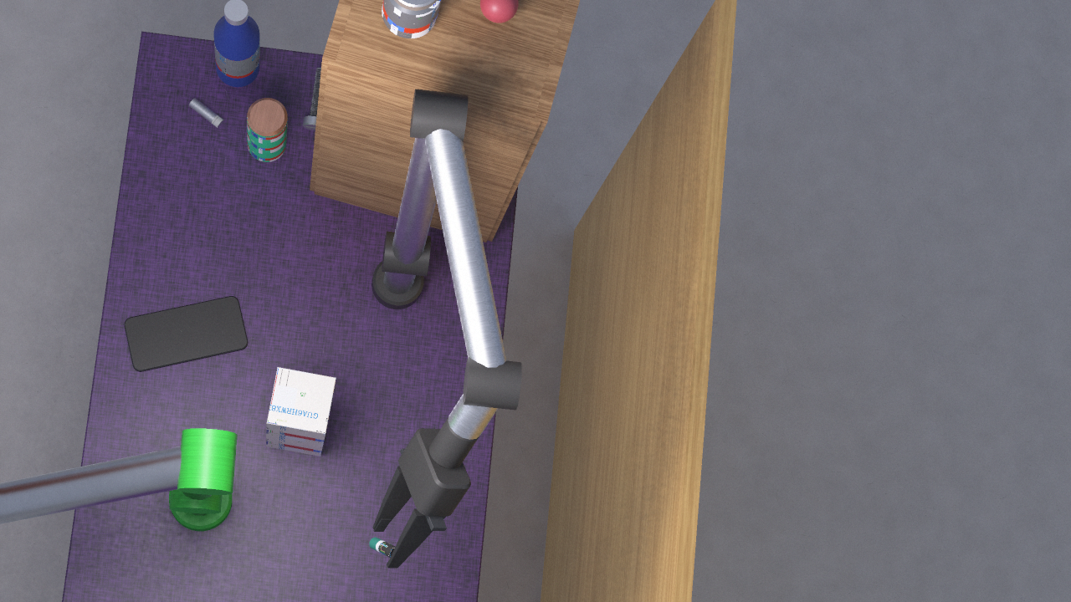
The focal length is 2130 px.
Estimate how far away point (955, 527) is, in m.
3.799
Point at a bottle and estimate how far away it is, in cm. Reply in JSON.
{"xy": [237, 45], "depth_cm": 278.3}
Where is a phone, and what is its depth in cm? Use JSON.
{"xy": [186, 334], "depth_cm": 284.7}
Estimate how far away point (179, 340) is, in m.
2.844
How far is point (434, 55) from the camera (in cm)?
237.6
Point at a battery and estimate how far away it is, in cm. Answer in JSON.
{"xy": [206, 112], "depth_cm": 290.7}
